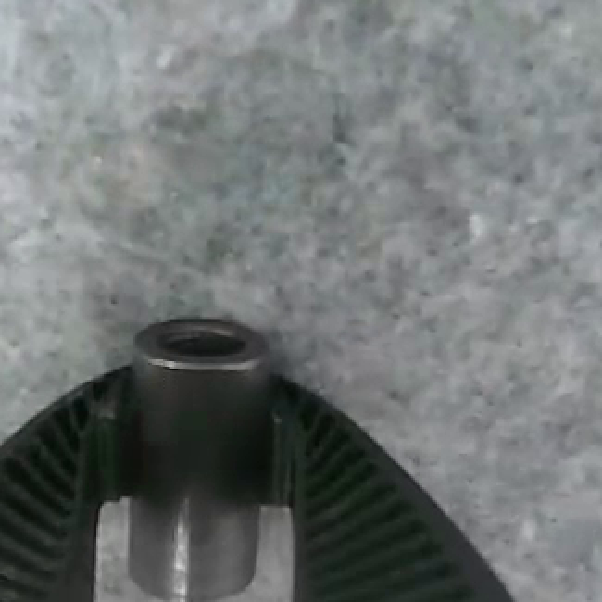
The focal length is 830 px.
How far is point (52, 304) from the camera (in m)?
0.118
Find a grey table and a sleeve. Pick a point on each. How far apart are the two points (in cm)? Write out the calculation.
Grey table: pixel (534, 97), depth ~ 10.8 cm
Sleeve: pixel (197, 467), depth ~ 10.8 cm
Difference across the image ~ 6.5 cm
Depth difference = 10.8 - 10.8 = 0.0 cm
Straight-line distance = sqrt(difference across the image**2 + depth difference**2) = sqrt(6.5**2 + 0.0**2) = 6.5 cm
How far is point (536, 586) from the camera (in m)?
0.131
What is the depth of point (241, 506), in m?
0.112
